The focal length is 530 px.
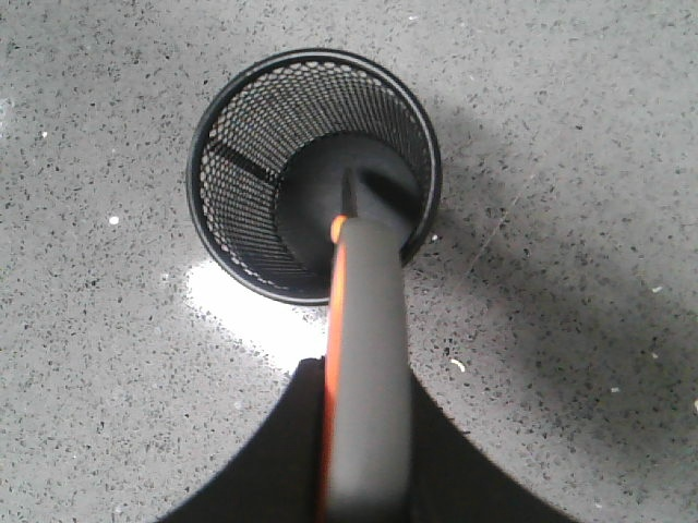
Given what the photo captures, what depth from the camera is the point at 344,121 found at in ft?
0.84

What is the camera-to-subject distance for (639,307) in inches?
10.25

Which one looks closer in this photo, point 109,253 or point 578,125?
point 578,125

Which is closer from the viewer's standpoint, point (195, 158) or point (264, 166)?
point (195, 158)

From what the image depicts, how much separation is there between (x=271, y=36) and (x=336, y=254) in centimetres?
22.7

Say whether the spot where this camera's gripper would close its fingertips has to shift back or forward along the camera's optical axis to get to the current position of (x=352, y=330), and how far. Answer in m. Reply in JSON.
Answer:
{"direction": "back", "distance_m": 0.040}

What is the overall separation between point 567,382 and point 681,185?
0.11 m

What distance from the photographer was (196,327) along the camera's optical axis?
0.29 metres

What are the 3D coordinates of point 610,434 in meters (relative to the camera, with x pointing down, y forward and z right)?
(0.089, 0.259, 0.124)

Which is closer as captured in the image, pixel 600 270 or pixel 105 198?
pixel 600 270

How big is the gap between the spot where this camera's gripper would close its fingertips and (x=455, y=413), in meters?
0.17

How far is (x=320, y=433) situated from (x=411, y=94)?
0.13 meters

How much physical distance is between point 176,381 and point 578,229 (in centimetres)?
22.3

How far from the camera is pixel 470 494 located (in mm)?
65

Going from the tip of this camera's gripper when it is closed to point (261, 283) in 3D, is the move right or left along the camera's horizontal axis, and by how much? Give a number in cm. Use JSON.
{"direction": "left", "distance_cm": 3.3}

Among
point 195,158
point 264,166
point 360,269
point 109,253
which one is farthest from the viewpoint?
point 109,253

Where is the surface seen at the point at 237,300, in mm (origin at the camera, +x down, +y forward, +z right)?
(27, 286, -62)

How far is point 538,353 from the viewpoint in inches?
10.45

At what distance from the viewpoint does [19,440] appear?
29.7 centimetres

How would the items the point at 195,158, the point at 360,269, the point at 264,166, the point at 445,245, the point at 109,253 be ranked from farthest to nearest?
the point at 109,253, the point at 445,245, the point at 264,166, the point at 195,158, the point at 360,269

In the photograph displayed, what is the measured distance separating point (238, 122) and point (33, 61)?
0.18 metres

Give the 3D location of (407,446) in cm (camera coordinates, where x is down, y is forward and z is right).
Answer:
(2.5, 7.0, 0.7)

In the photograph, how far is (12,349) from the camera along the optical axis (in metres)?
0.30

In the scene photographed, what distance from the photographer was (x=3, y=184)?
1.006 feet

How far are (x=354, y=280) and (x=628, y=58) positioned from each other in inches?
9.82

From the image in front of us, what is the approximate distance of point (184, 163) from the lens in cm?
29.3

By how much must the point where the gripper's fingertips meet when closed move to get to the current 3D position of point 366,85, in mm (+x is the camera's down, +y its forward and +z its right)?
(-92, 79, 4)
